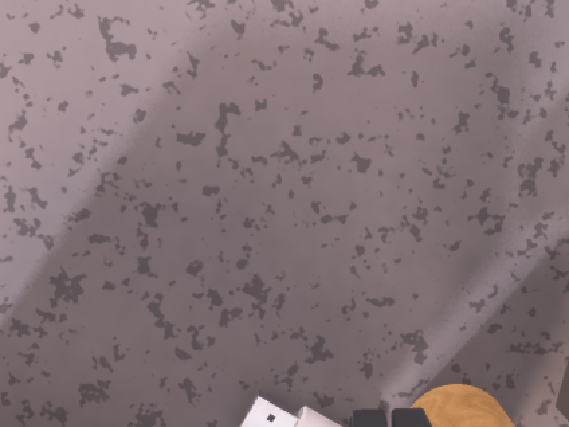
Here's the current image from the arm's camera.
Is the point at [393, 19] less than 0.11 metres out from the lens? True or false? False
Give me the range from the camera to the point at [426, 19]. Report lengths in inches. About 6.2 inches
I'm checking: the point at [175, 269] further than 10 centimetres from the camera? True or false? True
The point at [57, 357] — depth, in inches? About 6.8 inches
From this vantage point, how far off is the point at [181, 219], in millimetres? About 166 millimetres
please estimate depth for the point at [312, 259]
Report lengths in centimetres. About 16.6 centimetres
